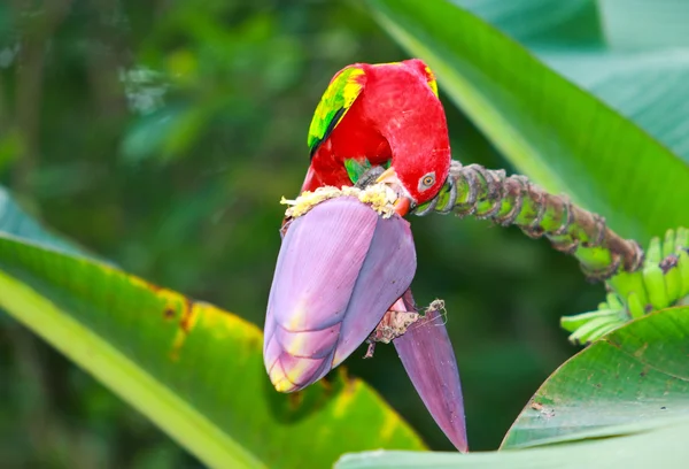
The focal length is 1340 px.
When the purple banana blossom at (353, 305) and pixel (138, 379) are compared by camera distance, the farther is pixel (138, 379).
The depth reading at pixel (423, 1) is one hundred thirty-nine centimetres.
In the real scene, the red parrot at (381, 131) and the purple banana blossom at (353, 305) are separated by twenty centimetres, point to point.
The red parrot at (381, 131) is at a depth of one hundred two centimetres.
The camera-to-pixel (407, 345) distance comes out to ninety-four centimetres.
